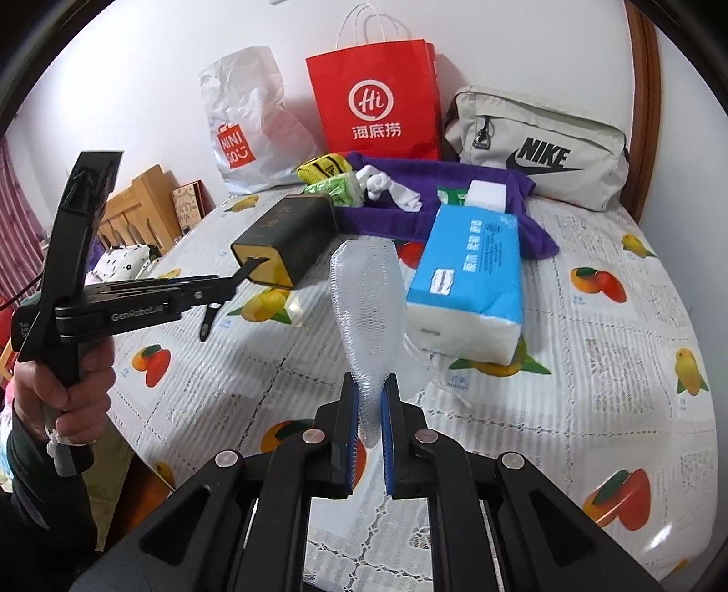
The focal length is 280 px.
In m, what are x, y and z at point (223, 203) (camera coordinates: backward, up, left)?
(-0.569, 0.254, 0.349)

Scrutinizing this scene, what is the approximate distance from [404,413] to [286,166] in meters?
0.56

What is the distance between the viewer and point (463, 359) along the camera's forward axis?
219mm

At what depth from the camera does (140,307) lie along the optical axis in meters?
0.11

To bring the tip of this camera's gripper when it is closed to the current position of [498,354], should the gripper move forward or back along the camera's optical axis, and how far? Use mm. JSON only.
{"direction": "forward", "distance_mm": 72}

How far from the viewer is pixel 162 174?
729 mm

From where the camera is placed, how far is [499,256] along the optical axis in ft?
0.70

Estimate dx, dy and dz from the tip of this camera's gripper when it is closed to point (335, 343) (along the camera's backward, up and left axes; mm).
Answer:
(-121, 7, 32)

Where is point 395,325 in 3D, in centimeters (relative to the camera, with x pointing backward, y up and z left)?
(-12.8, -0.7, -1.2)

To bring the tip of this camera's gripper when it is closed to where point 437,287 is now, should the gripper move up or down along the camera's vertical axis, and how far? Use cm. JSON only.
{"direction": "up", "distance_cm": 5.3}

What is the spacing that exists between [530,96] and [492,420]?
545 millimetres

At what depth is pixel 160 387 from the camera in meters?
0.24

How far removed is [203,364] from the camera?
253mm

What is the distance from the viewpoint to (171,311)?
0.432 ft

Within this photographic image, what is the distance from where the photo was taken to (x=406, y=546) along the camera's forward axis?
12.9 centimetres

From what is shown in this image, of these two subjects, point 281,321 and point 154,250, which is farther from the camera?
point 154,250

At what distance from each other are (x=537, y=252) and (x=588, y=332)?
11.5 cm

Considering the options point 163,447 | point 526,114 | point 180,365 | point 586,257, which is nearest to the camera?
point 163,447

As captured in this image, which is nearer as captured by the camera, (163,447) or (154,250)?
(163,447)

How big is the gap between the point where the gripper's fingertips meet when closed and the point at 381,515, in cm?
9.9

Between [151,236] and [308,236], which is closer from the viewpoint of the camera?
[308,236]

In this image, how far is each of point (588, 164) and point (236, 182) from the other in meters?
0.72

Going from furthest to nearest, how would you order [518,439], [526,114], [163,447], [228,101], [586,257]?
[228,101] → [526,114] → [586,257] → [163,447] → [518,439]

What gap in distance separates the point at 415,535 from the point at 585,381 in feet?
0.59

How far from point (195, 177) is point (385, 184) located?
80.4 cm

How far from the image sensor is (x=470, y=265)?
209 mm

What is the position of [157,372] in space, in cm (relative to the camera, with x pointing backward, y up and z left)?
(-25.3, -7.3, 24.8)
